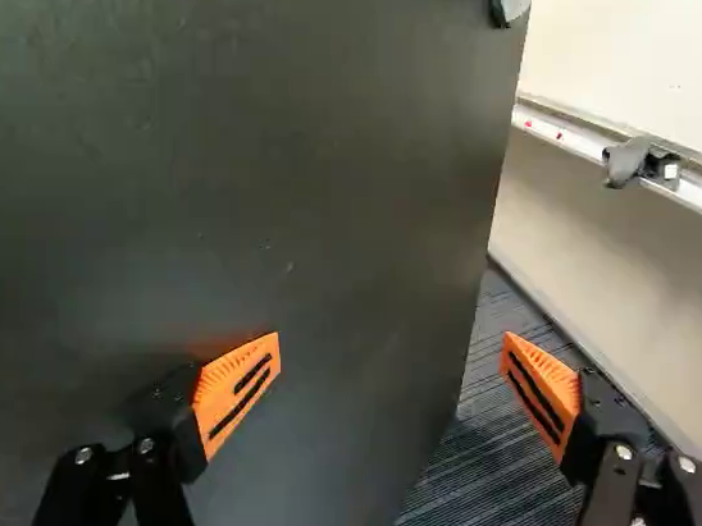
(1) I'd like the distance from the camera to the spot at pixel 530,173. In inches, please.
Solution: 43.1 in.
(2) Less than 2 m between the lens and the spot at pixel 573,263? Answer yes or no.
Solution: Yes
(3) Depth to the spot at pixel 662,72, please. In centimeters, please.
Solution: Looks like 51.4 cm.
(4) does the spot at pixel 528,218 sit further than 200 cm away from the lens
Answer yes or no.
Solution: No
